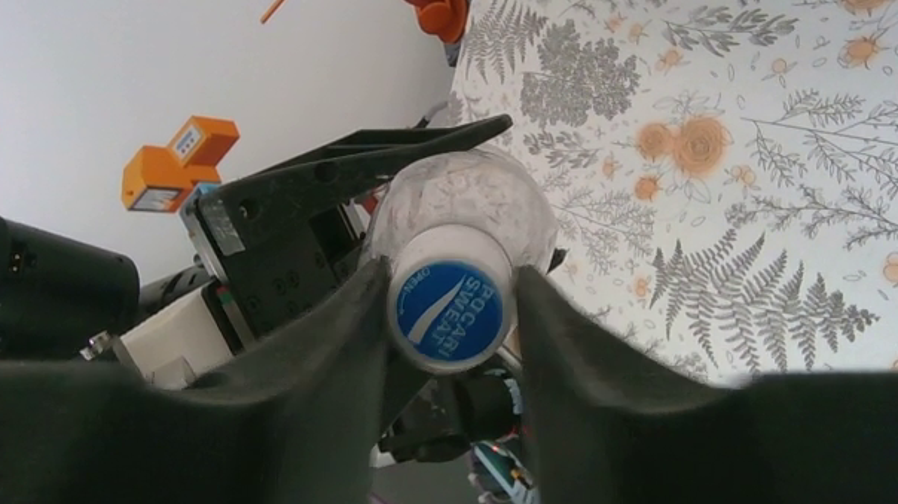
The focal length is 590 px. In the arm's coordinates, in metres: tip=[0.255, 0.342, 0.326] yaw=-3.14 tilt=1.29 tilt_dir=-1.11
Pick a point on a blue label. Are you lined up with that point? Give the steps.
Blue label: pixel (449, 314)
Where the gripper would land, going straight down: right of the image
Gap right in the image ≈ 0.015 m, ignoring height (the point only appears left of the landing spot because of the viewpoint)
Gap up in the image ≈ -0.011 m
Image right, in the arm's axes = (cos(yaw), sin(yaw)) = (cos(-3.14), sin(-3.14)) = (-1.000, -0.002)
Image up, in the arm's axes = (-sin(yaw), cos(yaw)) = (0.002, -1.000)
Move = gap right × image right + gap up × image up = 0.015 × (-1.000, -0.002) + (-0.011) × (0.002, -1.000) = (-0.015, 0.011) m
Goal = tip + move = (0.255, 0.342) + (-0.015, 0.011) = (0.240, 0.353) m
Distance to move = √((-0.015)² + 0.011²) = 0.019 m
Lined up (within 0.02 m)? 0.019 < 0.02, so yes
